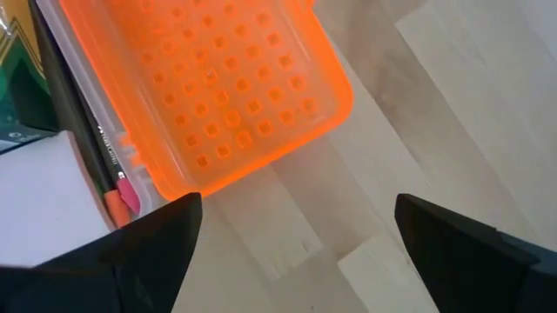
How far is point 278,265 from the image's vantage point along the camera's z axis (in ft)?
0.68

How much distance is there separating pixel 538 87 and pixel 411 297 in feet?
0.64

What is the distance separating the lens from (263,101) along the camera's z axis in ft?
0.65

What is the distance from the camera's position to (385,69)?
21.7cm

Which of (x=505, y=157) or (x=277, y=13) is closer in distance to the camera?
(x=277, y=13)

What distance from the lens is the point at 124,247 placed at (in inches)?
2.45

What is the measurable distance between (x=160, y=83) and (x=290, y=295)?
7.12 inches

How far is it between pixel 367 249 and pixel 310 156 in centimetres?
8.3

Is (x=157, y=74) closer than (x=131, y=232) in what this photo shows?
No

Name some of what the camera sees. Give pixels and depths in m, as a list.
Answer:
- pencil (85, 130): 0.192 m

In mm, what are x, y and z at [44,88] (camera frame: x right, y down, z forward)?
(-149, -44, 179)

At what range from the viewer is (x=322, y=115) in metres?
0.19

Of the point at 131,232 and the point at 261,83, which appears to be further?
the point at 261,83

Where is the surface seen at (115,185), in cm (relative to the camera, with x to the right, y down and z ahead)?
(-11.2, 2.0, 19.4)

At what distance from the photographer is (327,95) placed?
186 millimetres

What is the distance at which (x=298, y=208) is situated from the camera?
20.9 centimetres

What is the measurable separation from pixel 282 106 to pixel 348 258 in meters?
0.12

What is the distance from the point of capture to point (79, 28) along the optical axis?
0.609 feet
